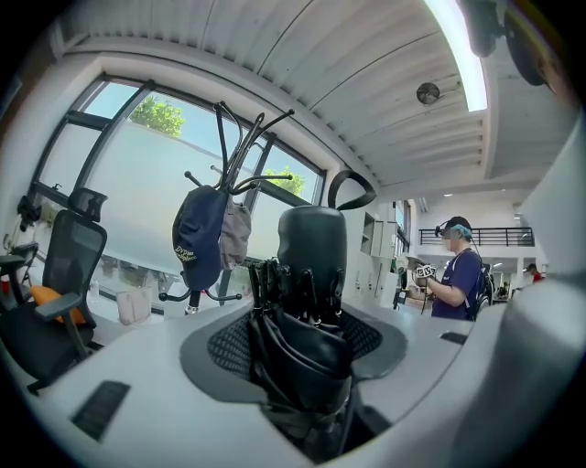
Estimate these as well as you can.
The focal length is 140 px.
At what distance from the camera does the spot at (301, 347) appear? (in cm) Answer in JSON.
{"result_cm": 7.5}

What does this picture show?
A fisheye view of a bright office with a black gripper over a white desk, a coat rack holding bags by the windows, an office chair on the left and a person in a cap on the right.

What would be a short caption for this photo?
Fisheye view of a bright office

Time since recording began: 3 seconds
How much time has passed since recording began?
3 seconds have passed since recording began.

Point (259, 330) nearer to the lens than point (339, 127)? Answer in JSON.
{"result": true}

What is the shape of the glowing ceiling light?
Long, straight strip

